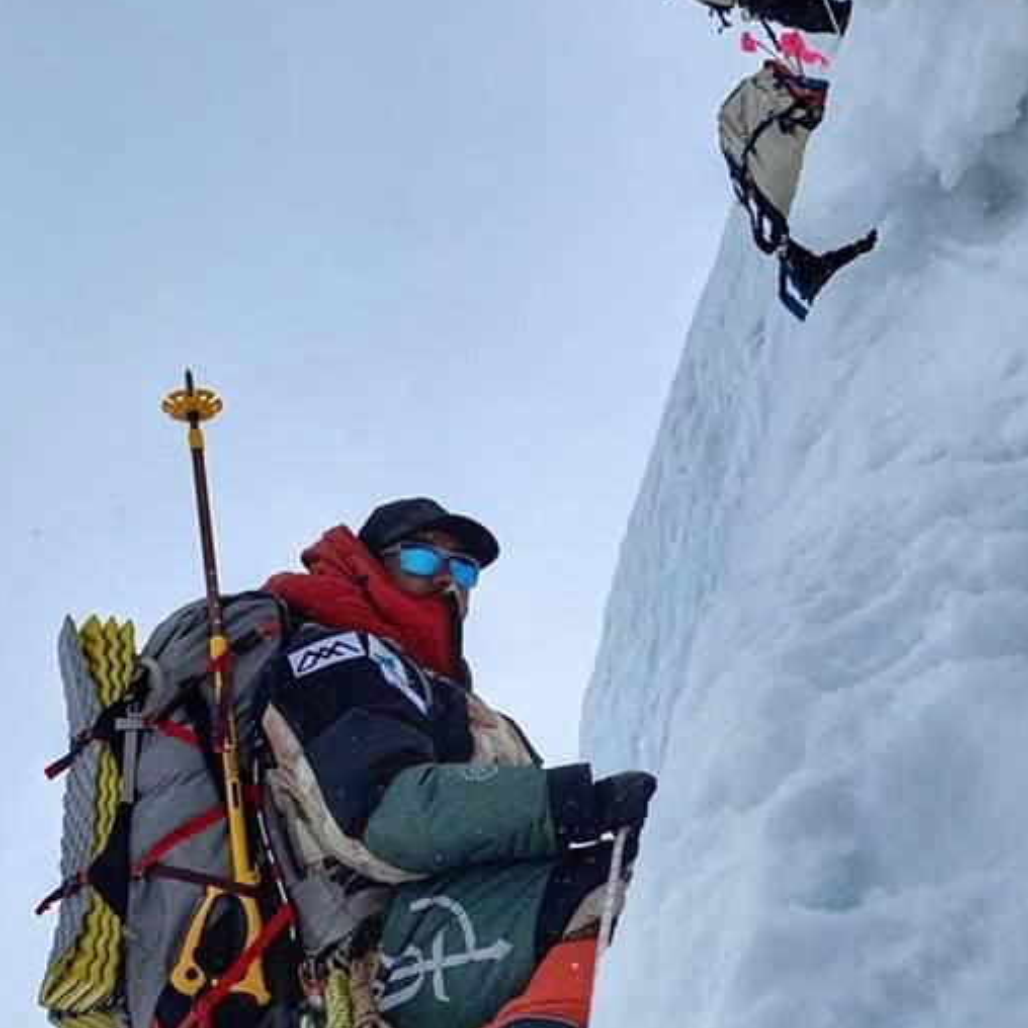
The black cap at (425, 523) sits 315.2 centimeters from the camera.
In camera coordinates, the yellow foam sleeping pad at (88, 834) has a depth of 290.2 centimeters.
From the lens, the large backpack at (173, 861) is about 285.1 centimeters away.
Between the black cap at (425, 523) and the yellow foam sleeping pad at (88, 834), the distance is 67.1 centimeters.
